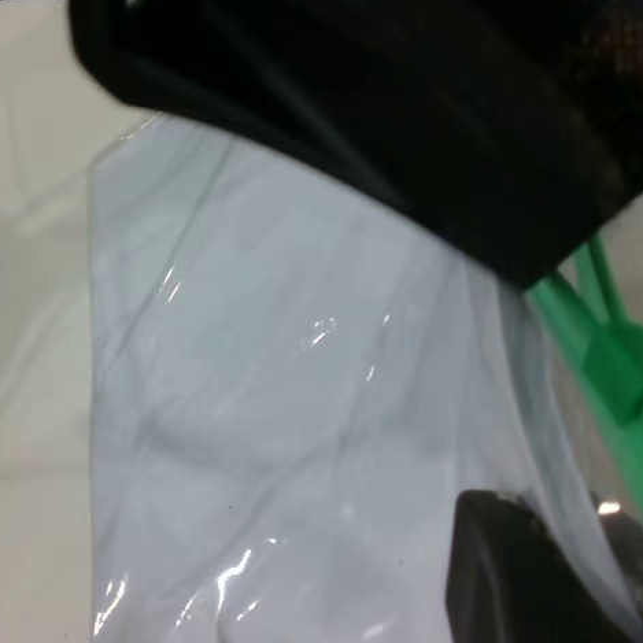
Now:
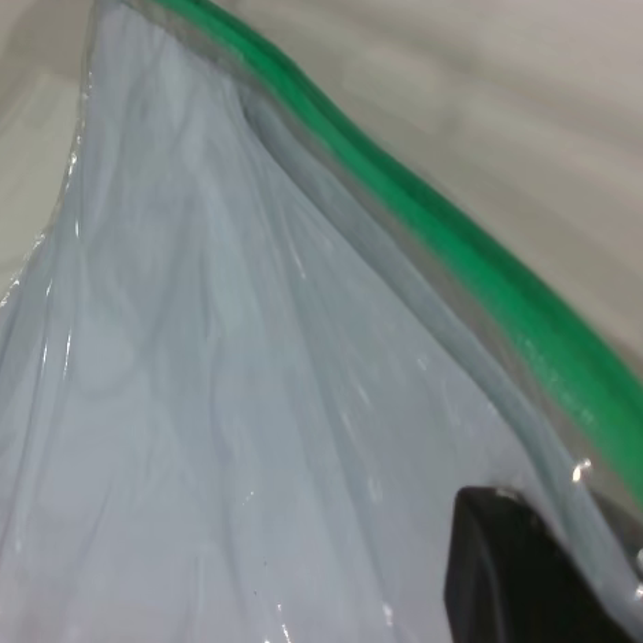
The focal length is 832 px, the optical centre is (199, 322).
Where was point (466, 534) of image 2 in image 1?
on the gripper
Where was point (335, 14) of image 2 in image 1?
out of view
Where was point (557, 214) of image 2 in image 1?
out of view
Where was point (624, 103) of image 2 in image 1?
out of view
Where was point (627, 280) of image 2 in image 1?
out of view
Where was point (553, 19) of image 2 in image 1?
out of view
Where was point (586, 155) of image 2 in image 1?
out of view
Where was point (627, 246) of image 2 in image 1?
out of view
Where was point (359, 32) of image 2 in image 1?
out of view
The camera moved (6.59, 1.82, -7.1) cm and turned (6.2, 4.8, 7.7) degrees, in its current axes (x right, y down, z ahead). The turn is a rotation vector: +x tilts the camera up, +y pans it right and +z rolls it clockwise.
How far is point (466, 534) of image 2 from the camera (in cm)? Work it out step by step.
Match in image 1: it moves with the camera, so can't triangulate
Estimated depth ~ 11.3 cm
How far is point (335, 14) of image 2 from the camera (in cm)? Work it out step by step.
Match in image 1: out of view, so can't triangulate
Estimated depth ~ 30.2 cm
